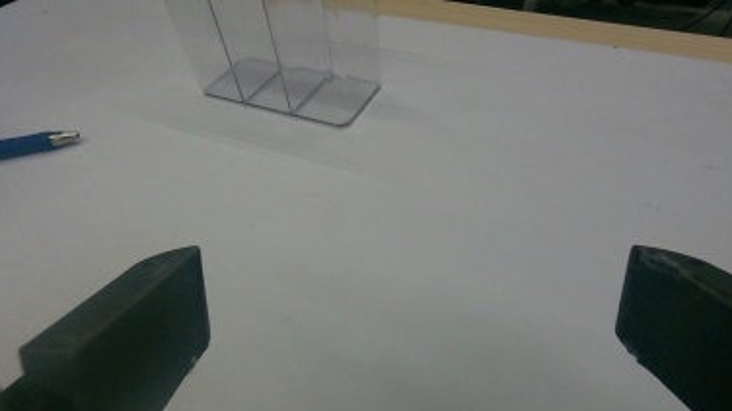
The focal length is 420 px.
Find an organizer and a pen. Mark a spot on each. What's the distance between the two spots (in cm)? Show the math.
Organizer: pixel (285, 53), depth ~ 25.3 cm
Pen: pixel (18, 147), depth ~ 27.7 cm
Offset across the image ~ 18.8 cm
Depth offset = 27.7 - 25.3 = 2.4 cm
Total distance = sqrt(offset across the image**2 + depth offset**2) = sqrt(18.8**2 + 2.4**2) = 19.0 cm
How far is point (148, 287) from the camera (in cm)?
7.1
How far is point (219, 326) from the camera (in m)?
0.19
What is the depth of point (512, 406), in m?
0.16
